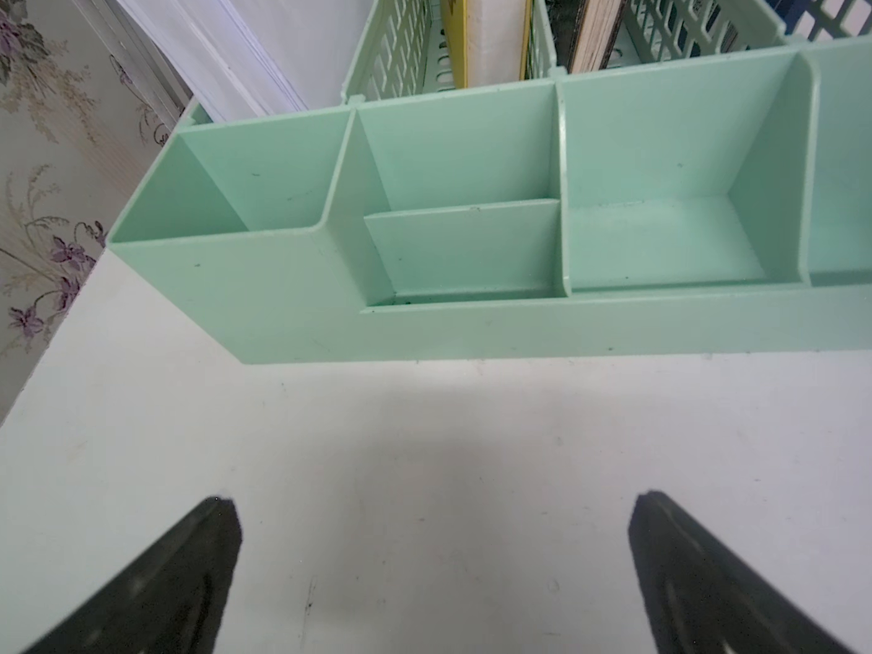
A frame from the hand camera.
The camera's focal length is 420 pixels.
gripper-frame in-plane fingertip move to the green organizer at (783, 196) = right 122 mm, then up 46 mm
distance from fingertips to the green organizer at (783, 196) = 154 mm
